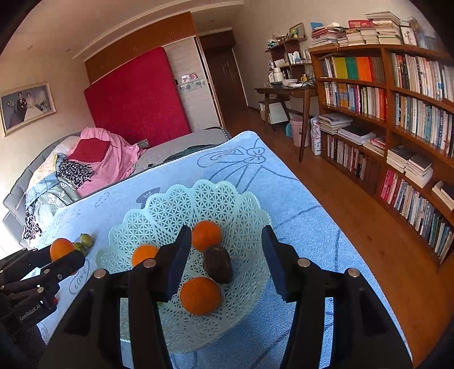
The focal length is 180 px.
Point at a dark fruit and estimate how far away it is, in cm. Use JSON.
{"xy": [217, 264], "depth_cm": 15.3}
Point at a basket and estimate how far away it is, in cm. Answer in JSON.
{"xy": [198, 198], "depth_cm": 24.0}
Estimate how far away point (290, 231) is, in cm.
19.9
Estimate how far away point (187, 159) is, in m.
0.462
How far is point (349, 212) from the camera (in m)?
0.970
